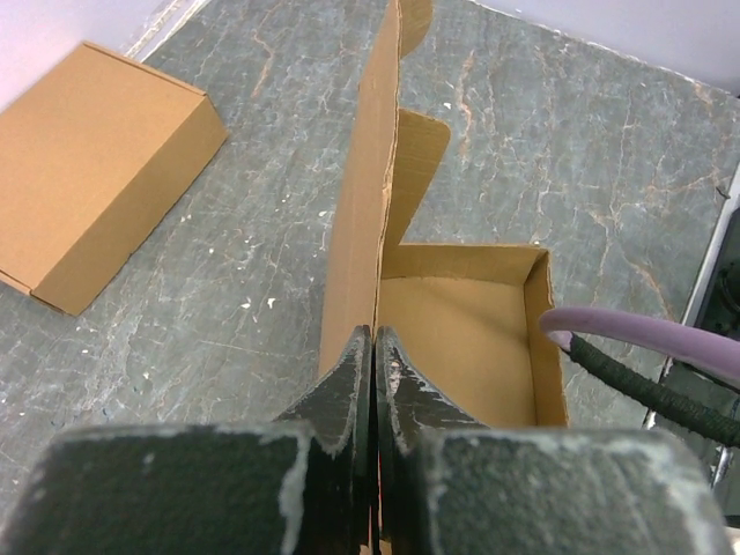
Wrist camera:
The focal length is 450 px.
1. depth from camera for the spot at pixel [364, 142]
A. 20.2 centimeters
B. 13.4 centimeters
A. 20.2 centimeters
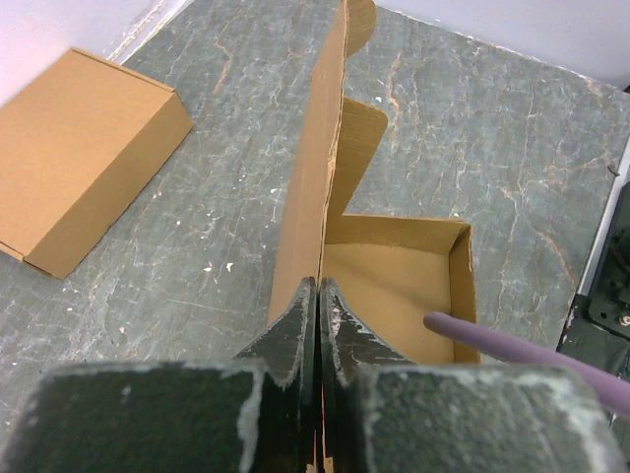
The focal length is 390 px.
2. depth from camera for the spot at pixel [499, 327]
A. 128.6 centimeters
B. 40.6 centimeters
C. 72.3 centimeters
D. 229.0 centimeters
B. 40.6 centimeters
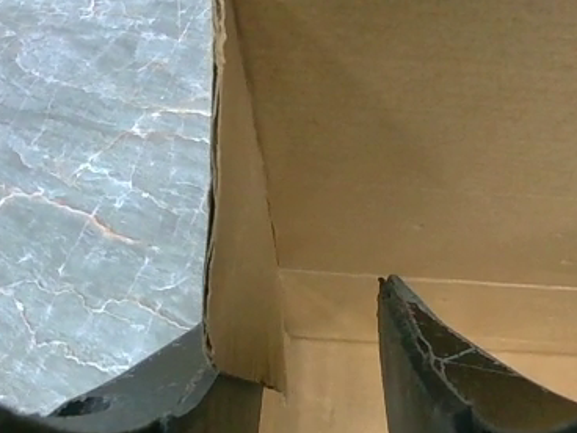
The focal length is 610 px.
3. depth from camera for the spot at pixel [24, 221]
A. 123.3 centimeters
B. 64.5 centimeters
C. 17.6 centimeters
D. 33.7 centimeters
D. 33.7 centimeters
